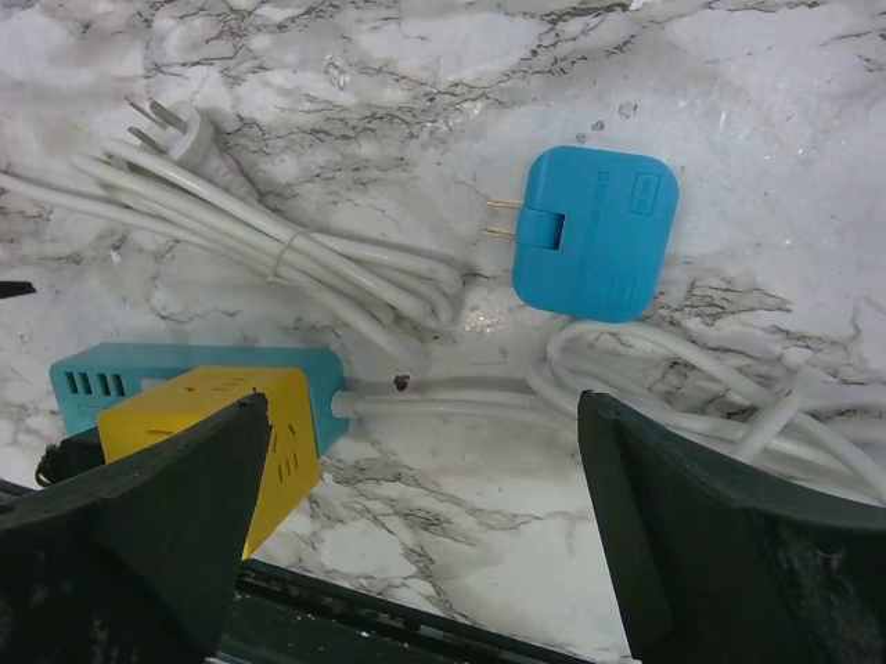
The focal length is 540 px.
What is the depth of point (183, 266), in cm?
28.2
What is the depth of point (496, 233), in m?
0.230
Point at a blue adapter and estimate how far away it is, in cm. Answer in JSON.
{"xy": [598, 210], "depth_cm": 20.5}
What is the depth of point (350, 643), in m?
0.337
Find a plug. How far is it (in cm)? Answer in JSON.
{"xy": [180, 132], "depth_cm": 22.8}
